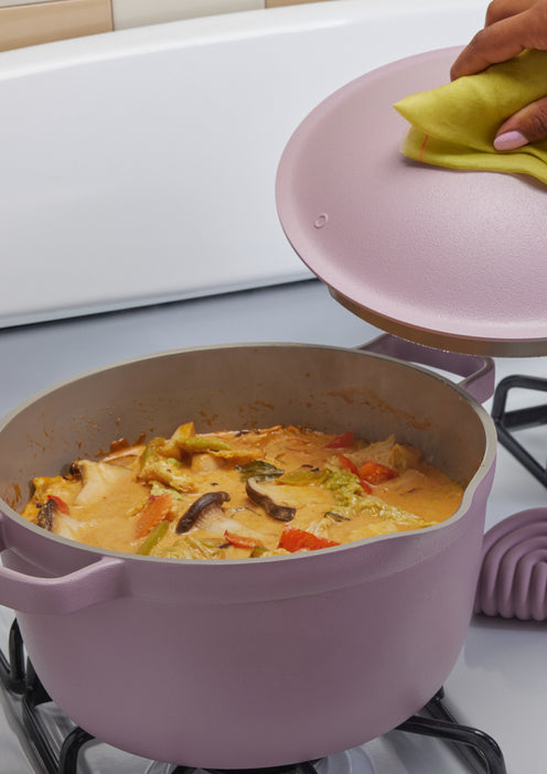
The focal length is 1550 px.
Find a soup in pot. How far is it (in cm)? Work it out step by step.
Position in the image: (244, 495)
Opposite edges: (29, 502), (459, 485)
Size in pixels = sqrt((459 - 29)^2 + (502 - 485)^2) = 430 px
Physical size: about 25.0 cm
Depth = focal length * physical size / size in pixels = 1550 * 25.0 / 430 = 90.1 cm
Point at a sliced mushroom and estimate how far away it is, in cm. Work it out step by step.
Position in the image: (200, 509)
Opposite edges: (175, 529), (226, 492)
Size in pixels = sqrt((226 - 175)^2 + (529 - 492)^2) = 63 px
Physical size: about 3.5 cm
Depth = focal length * physical size / size in pixels = 1550 * 3.5 / 63 = 86.1 cm
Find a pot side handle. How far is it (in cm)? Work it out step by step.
Position in the image: (441, 361)
Opposite edges: (363, 344), (494, 382)
Size in pixels = sqrt((494 - 363)^2 + (382 - 344)^2) = 136 px
Physical size: about 8.5 cm
Depth = focal length * physical size / size in pixels = 1550 * 8.5 / 136 = 96.9 cm
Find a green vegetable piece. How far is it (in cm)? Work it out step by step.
Position in the image: (202, 444)
Opposite edges: (177, 442), (228, 445)
Size in pixels = sqrt((228 - 177)^2 + (445 - 442)^2) = 51 px
Physical size: about 3.1 cm
Depth = focal length * physical size / size in pixels = 1550 * 3.1 / 51 = 94.2 cm
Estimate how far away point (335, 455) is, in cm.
94.8
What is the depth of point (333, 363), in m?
0.94
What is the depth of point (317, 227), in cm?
88.5
